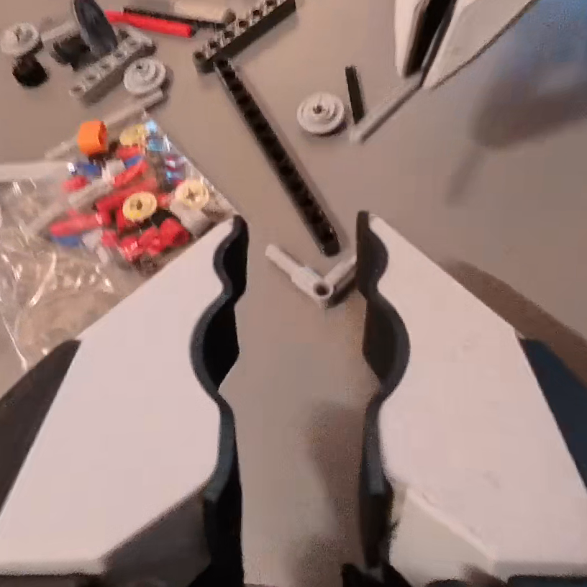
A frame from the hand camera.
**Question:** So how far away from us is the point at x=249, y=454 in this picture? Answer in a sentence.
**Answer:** The camera is 7.1 inches from the point at x=249, y=454.

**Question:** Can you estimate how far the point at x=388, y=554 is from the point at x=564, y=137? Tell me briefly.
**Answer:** ~7.2 inches

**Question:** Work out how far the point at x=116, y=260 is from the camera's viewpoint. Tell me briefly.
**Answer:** Estimated at 8.3 inches.

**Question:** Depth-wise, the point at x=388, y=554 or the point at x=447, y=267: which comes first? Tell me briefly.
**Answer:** Going with the point at x=388, y=554.

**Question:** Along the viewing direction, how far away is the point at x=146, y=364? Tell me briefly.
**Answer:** Roughly 3.5 inches from the viewpoint.

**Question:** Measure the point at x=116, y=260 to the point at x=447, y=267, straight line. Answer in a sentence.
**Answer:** I'd say 4.6 inches.

